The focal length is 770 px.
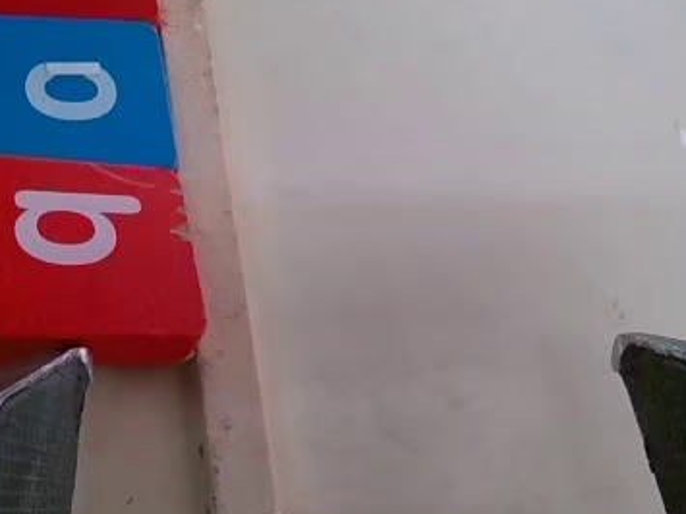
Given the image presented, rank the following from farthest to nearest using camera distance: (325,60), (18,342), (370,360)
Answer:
(325,60), (370,360), (18,342)

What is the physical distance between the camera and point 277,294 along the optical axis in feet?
0.42

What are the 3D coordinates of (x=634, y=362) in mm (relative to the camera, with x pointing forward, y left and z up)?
(99, -37, -13)

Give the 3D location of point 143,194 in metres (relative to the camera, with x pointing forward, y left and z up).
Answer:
(0.117, 0.031, 0.010)

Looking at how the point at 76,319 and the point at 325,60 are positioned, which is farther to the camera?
the point at 325,60

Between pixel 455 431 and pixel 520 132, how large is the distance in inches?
2.72

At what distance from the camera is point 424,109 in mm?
159

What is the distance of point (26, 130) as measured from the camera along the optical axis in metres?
0.12

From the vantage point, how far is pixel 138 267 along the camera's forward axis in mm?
111

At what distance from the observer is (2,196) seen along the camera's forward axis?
0.11 m

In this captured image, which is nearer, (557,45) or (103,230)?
(103,230)

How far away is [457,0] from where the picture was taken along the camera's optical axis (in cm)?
17.8

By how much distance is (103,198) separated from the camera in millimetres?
115

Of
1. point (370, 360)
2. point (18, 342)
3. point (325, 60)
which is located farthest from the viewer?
point (325, 60)

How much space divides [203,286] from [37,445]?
0.05 m

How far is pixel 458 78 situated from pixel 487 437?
0.08 m

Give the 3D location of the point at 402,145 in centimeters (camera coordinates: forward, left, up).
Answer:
(15.3, -1.1, 2.1)

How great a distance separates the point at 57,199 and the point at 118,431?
3.6cm

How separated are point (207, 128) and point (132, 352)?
0.152 ft

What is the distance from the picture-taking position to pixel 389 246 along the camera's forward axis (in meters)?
0.14

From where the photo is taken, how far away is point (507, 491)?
12.2 cm

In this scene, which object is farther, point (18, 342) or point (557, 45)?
point (557, 45)
